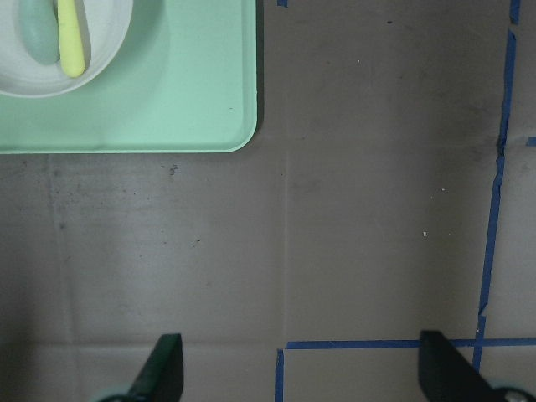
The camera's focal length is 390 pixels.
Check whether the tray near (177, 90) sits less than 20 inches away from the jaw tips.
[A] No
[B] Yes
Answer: B
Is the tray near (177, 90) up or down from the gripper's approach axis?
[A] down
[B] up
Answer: B
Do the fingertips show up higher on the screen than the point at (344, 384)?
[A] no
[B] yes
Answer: B
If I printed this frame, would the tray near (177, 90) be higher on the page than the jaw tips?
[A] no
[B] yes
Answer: B
